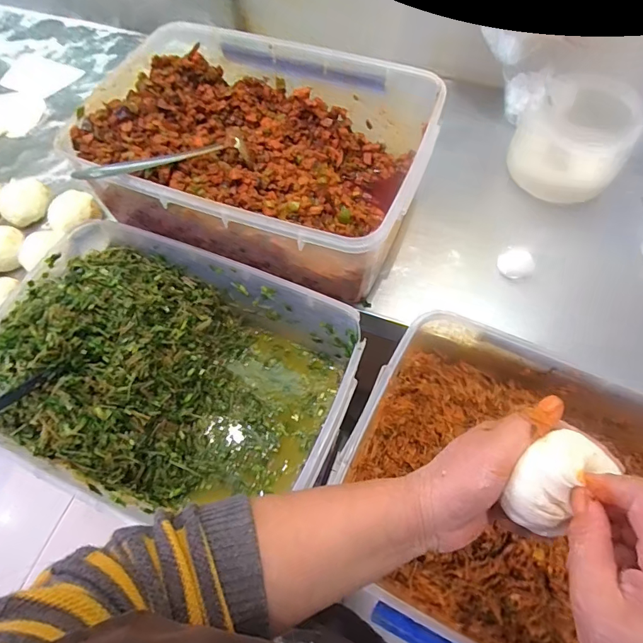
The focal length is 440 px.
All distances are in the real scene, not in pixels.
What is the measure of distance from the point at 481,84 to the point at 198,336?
0.650 m

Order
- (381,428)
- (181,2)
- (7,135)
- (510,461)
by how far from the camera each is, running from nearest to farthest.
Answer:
(510,461) → (381,428) → (7,135) → (181,2)

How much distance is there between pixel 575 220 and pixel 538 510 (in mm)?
521

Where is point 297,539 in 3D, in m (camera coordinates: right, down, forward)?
(-0.015, 0.134, 0.273)

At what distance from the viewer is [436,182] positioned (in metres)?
0.693

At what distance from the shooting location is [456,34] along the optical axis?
28.95 inches

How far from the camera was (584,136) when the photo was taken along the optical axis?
0.602m

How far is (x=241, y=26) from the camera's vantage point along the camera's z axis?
889 millimetres

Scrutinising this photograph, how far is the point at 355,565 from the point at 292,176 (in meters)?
0.493

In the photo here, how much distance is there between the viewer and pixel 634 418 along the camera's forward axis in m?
0.485

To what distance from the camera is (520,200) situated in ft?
2.225

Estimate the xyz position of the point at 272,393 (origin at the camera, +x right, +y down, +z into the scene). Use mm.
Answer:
(-68, 100, 611)

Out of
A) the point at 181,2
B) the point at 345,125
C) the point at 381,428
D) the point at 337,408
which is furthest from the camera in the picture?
the point at 181,2

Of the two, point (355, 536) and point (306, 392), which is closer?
point (355, 536)

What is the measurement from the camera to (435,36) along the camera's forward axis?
73.9 centimetres

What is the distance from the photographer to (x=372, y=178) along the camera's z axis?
26.33 inches

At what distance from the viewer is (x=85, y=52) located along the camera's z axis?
0.904 meters

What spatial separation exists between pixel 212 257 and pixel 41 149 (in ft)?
1.633

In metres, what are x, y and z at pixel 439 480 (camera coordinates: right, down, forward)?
(0.075, 0.101, 0.282)

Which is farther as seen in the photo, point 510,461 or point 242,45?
point 242,45

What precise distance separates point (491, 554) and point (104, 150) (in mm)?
634

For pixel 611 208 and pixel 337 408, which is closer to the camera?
pixel 337 408

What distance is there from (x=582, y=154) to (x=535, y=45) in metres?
0.194
